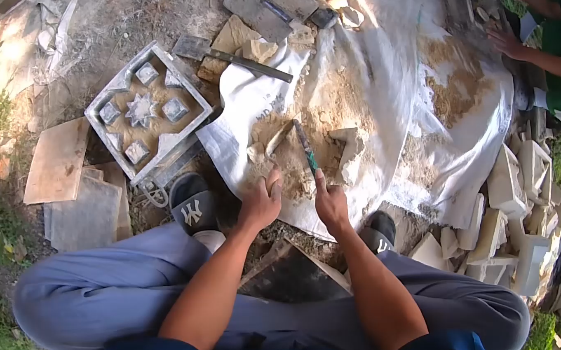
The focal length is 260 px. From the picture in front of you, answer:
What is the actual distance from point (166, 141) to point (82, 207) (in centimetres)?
34.4

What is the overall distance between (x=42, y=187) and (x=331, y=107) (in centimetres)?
81.4

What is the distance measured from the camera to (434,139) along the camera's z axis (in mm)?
644

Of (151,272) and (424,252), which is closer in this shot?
(151,272)

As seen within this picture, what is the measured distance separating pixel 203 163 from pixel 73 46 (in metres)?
0.63

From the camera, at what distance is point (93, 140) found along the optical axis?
0.57 metres

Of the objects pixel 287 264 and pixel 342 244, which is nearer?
pixel 342 244

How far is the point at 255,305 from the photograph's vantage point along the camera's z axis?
1.400 feet

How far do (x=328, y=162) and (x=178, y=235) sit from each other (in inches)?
15.23

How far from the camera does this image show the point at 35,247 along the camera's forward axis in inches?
21.65

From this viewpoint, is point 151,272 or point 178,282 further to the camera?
point 178,282

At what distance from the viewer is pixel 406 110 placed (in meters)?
0.60

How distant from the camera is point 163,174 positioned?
58.6 cm

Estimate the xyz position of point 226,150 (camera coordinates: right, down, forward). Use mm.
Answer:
(-113, -52, 529)

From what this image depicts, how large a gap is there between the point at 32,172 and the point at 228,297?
705 millimetres

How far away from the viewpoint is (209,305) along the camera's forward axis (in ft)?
1.02

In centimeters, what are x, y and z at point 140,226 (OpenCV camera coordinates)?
(-38.1, 13.5, 60.8)

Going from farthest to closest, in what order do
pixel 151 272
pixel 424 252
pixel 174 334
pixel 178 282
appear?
pixel 424 252 → pixel 178 282 → pixel 151 272 → pixel 174 334

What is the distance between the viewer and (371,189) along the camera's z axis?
0.64 m

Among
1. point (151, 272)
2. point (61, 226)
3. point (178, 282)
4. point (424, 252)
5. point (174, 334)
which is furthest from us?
point (424, 252)

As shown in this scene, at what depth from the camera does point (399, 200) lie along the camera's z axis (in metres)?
0.65

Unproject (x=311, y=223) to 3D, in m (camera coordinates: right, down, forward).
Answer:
(0.078, 0.118, 0.618)

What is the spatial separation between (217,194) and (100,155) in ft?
1.18
